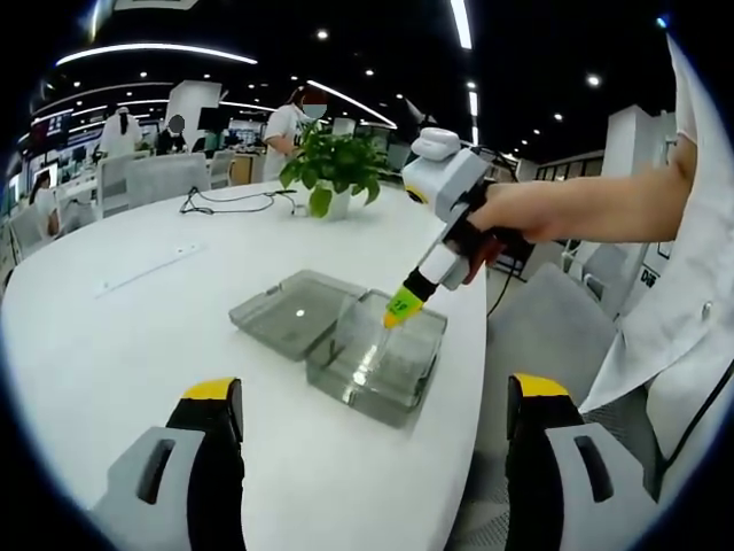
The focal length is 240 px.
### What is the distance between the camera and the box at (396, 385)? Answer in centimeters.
Somewhere near 25.3 centimeters.

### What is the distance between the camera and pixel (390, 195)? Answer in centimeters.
Somewhere near 148.7 centimeters.

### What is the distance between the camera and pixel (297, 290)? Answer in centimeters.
Somewhere near 33.9 centimeters.

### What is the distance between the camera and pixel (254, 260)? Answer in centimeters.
Somewhere near 43.5 centimeters.

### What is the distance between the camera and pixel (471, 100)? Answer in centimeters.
Somewhere near 348.8 centimeters.

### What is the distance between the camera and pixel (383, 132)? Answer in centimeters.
Somewhere near 481.9 centimeters.

